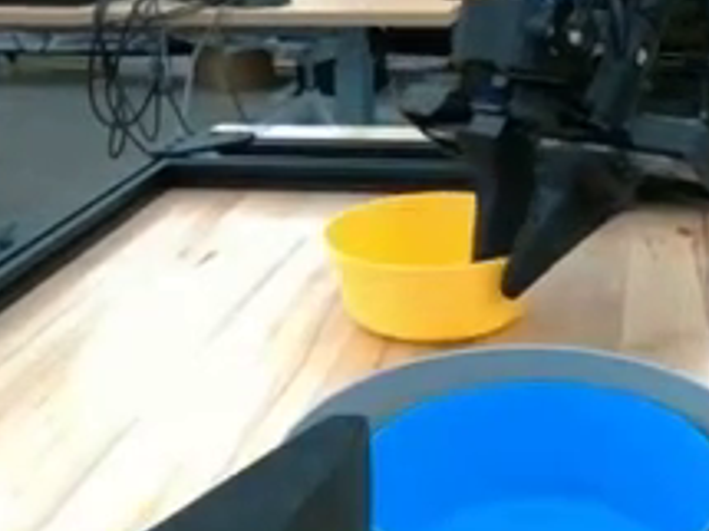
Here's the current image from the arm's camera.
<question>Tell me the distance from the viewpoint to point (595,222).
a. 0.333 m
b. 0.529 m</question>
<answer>b</answer>
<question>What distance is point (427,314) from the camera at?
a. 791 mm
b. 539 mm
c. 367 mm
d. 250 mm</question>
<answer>b</answer>
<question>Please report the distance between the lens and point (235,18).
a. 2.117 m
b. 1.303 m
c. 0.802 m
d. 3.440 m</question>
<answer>a</answer>
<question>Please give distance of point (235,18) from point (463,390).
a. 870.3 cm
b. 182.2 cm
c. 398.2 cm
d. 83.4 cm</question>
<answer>b</answer>
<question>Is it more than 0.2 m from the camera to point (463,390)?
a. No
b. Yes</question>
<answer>b</answer>
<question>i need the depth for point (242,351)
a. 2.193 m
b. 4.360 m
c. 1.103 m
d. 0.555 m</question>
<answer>d</answer>
